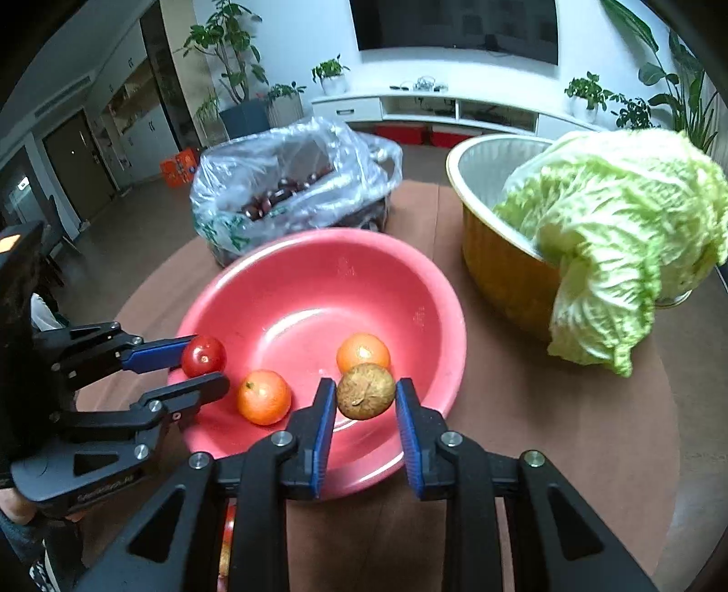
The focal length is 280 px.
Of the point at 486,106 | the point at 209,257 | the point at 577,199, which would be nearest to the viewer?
the point at 577,199

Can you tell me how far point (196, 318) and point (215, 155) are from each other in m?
0.222

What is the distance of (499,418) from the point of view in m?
0.168

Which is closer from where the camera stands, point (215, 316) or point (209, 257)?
point (215, 316)

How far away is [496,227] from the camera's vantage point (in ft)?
0.478

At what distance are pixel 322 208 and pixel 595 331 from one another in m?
0.210

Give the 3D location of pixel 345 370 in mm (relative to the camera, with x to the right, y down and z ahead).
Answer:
(-13, 36, 182)

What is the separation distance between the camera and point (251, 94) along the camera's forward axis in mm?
1647

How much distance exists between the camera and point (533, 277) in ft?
0.502

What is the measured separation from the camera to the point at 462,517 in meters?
0.048

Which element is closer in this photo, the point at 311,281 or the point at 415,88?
the point at 311,281

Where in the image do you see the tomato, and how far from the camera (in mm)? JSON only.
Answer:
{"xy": [204, 355], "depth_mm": 142}

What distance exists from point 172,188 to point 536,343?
124.07 inches

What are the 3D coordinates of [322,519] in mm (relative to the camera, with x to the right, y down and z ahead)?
(-27, 129, 141)

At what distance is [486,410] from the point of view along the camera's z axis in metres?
0.173

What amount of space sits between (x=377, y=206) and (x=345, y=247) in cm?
7.3

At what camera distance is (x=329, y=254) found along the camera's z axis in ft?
0.741

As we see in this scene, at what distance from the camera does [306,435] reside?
0.275 feet
